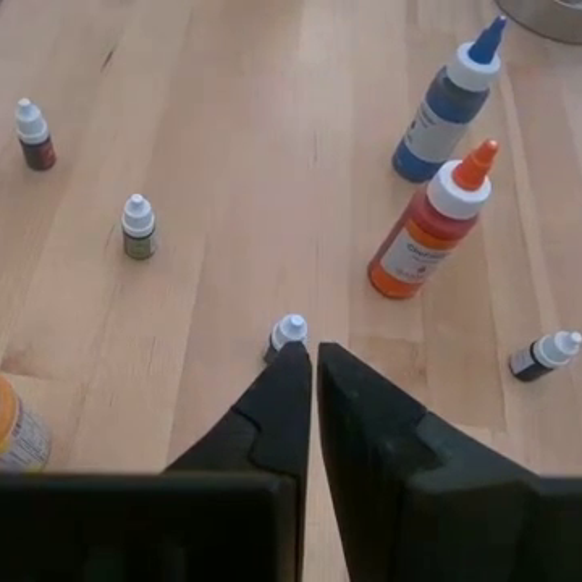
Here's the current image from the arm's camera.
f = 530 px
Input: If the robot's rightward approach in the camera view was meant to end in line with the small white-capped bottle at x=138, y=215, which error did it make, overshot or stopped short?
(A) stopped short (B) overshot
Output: (B)
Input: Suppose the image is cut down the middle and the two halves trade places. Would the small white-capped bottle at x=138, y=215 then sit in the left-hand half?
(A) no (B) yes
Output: (A)
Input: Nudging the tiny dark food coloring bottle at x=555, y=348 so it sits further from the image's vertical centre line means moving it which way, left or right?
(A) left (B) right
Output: (B)
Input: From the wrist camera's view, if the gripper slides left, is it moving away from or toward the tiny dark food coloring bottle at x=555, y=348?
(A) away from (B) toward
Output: (A)
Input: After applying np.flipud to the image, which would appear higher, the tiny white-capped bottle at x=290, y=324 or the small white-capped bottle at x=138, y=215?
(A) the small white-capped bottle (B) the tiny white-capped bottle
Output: (B)
